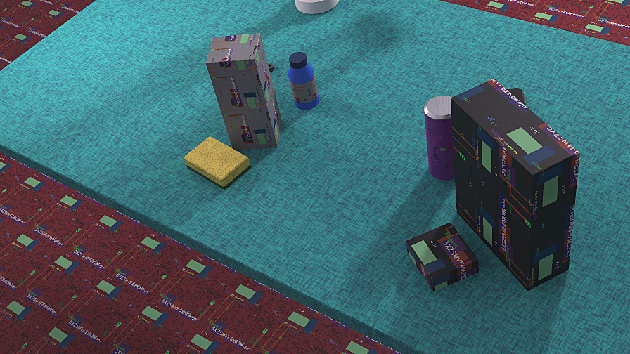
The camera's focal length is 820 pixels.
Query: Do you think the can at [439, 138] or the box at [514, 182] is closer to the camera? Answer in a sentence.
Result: Pretty sure it's the box.
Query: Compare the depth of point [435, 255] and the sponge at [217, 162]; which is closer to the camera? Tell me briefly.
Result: Closer: point [435, 255]
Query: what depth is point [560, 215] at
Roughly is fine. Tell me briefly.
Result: About 40 inches from the camera.
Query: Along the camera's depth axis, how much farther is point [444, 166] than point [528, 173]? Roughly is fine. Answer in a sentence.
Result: That's about 11 inches.
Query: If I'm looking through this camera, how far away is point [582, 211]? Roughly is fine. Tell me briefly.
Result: Approximately 46 inches.
